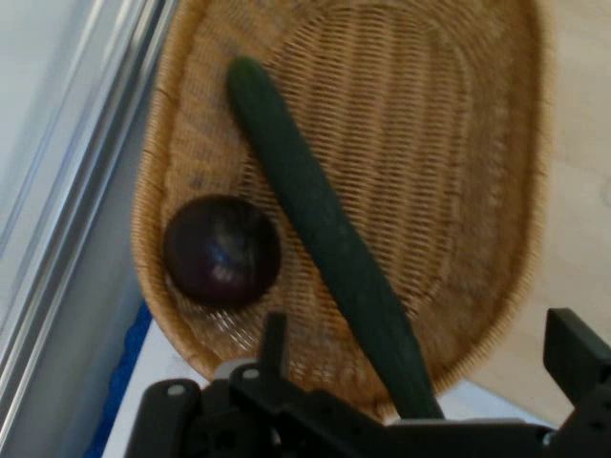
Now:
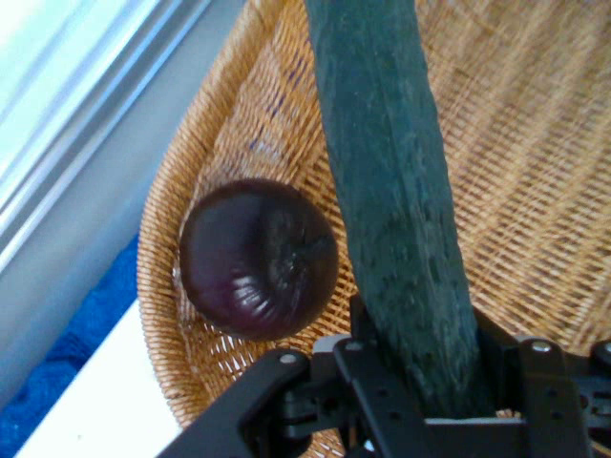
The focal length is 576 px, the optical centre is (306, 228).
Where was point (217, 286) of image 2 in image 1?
[197, 272]
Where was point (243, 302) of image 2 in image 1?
[218, 276]
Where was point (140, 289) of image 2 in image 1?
[144, 294]
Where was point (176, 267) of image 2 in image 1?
[166, 278]
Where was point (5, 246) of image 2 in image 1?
[35, 342]
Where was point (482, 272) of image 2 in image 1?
[379, 210]
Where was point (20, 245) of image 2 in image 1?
[47, 340]
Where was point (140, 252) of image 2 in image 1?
[137, 269]
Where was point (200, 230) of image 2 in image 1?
[173, 240]
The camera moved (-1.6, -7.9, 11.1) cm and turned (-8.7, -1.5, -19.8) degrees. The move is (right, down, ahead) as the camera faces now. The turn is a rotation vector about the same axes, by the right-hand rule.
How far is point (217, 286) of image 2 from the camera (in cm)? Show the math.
Same point in image 1: (197, 272)
Lens distortion: small
With the camera's turn undone = (197, 272) rotated by (8.7, 1.5, 19.8) degrees = (218, 149)
Shift in y = 149 - 286 = -137 px
Pixels from centre = 149 - 228 = -79 px
Depth = (focal length · move down - pixels from centre · move ahead) / shift = (576 · (-7.9) - (-79) · 11.1) / (-137) = (-4550.4 - (-876.9)) / (-137) = -3673.5 / (-137) = 26.8 cm
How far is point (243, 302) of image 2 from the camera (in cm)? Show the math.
Same point in image 1: (218, 276)
Lens distortion: small
With the camera's turn undone = (218, 276) rotated by (8.7, 1.5, 19.8) degrees = (237, 160)
Shift in y = 160 - 302 = -142 px
Pixels from centre = 160 - 228 = -68 px
Depth = (focal length · move down - pixels from centre · move ahead) / shift = (576 · (-7.9) - (-68) · 11.1) / (-142) = (-4550.4 - (-754.8)) / (-142) = -3795.6 / (-142) = 26.7 cm
